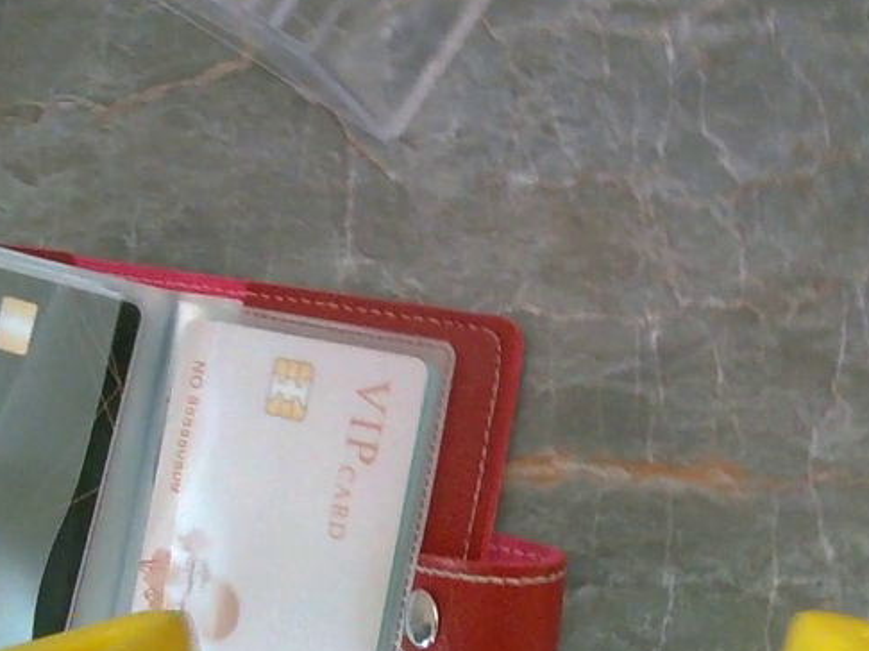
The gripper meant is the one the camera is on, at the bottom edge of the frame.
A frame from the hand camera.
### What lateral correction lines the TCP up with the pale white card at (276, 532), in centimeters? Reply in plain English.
Approximately 4.0 cm left.

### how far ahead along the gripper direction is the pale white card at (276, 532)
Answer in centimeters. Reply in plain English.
Still 3.6 cm.

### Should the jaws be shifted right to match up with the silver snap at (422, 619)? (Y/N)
N

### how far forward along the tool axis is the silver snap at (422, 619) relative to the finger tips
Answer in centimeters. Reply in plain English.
About 2.4 cm along the axis.

